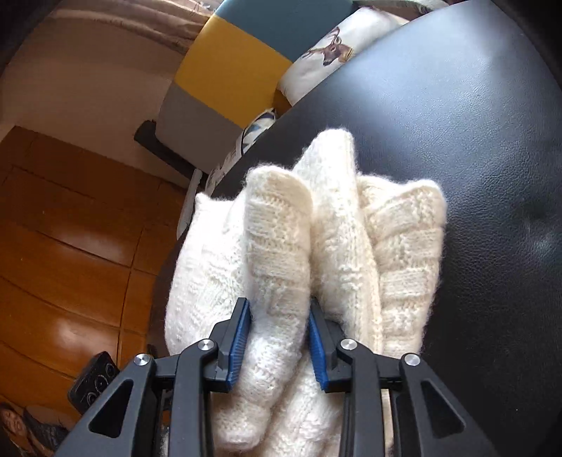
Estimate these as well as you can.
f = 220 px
### Find the difference in distance from the camera, pixel column 147, row 321 versus pixel column 383, row 104. Give it in metres.
0.942 m

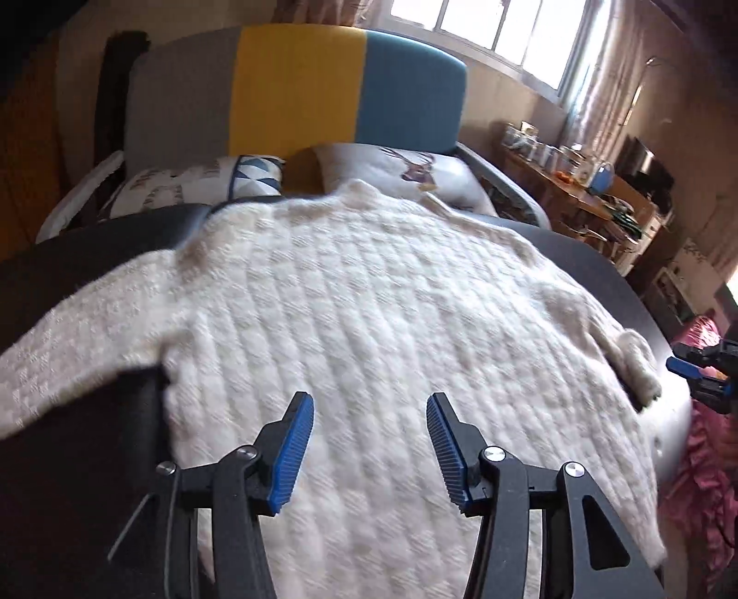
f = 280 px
### Find the difference in distance from the camera, pixel column 597, row 237 versus pixel column 318, row 221. Give it in metres.
0.641 m

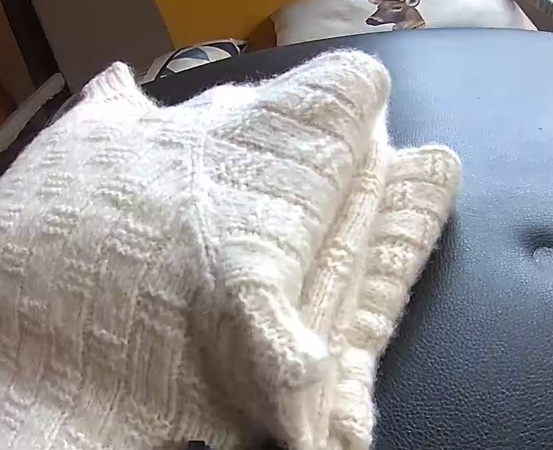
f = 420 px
### Find the difference in distance from the camera, pixel column 233, row 81 versus pixel column 532, row 52. Give it in metres.
0.096 m

